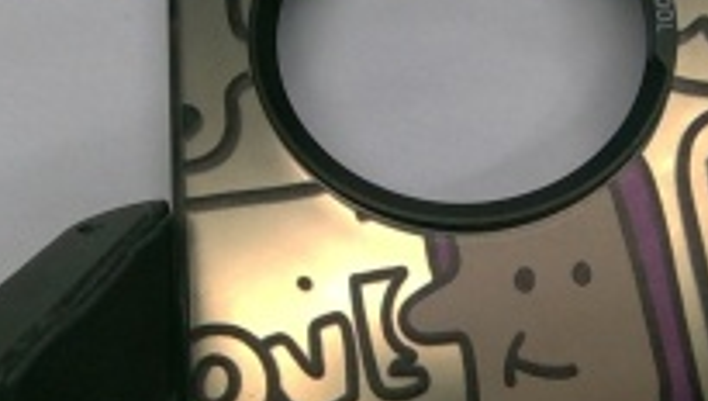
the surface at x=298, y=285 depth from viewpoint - 9 centimetres.
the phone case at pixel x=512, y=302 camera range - 9 centimetres.
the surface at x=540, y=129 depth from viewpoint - 11 centimetres.
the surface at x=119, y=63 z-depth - 12 centimetres.
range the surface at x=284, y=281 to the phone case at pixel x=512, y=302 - 3 centimetres.
